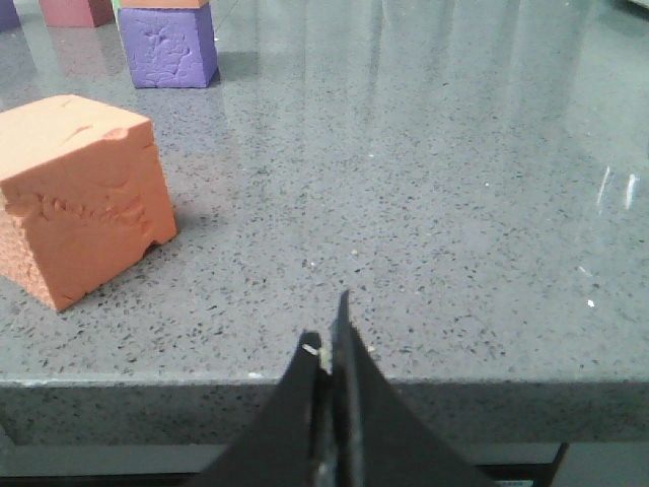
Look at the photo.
What depth would a depth sensor at the camera report for the spot at pixel <129, 156> in inches? Just the number. -> 8
Say the depth of the big orange cube at <82, 193>. I need it in inches. Just the number. -> 7
Give an estimate of the distance between the big orange cube at <82, 193> and the spot at pixel <129, 156>. I need it in inches. Just the number. -> 1
How far is it from the spot at pixel <386, 283> over to the spot at pixel <149, 108> in inches? Just the number. -> 10
How far is the spot at pixel <305, 324> located from the spot at pixel <412, 186> in inches? Just the number. -> 5
How far into the scene is the spot at pixel <386, 283>, counting from the camera in inches? Just the number. -> 8
